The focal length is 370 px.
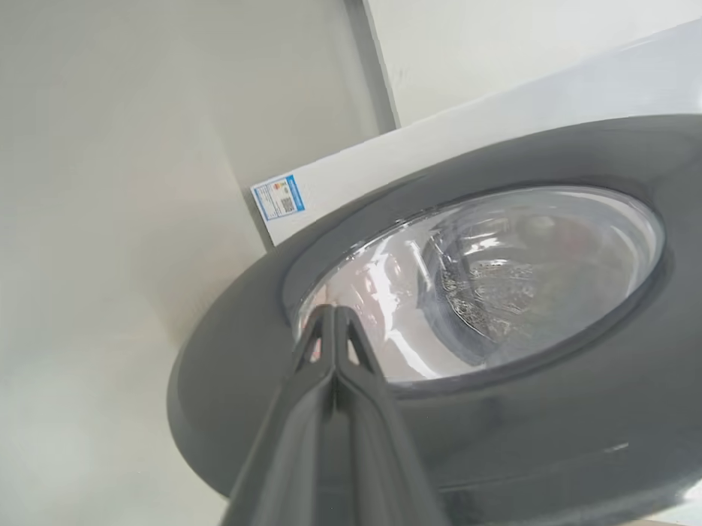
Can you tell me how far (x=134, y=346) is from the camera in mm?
461

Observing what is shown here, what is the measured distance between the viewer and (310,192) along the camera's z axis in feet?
2.011

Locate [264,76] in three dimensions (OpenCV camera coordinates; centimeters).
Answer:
(-16.2, -35.5, 69.8)

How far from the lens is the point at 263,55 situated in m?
0.701

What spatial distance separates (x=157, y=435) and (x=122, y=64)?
0.501m

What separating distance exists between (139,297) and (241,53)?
465 millimetres

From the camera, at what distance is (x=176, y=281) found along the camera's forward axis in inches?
20.39

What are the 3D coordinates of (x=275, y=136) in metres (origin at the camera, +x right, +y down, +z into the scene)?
(-0.144, -0.244, 0.712)

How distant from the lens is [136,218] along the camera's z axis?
18.79 inches

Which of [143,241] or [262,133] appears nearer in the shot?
[143,241]

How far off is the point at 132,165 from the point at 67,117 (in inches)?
3.39

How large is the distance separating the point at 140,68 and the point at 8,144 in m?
0.206

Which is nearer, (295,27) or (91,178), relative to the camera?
(91,178)

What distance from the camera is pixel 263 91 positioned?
0.692 metres

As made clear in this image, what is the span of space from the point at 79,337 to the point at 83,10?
0.405m

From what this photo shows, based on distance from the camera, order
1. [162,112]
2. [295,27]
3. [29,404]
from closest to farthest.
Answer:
[29,404]
[162,112]
[295,27]

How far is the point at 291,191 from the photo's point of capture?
0.632m

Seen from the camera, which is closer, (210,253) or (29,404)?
(29,404)

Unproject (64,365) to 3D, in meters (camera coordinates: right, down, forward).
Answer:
(-0.324, 0.115, 0.393)

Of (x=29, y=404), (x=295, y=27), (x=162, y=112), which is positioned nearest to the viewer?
(x=29, y=404)

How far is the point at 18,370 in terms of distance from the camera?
35.6 cm

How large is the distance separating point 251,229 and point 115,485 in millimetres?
419

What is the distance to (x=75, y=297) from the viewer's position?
0.409 m
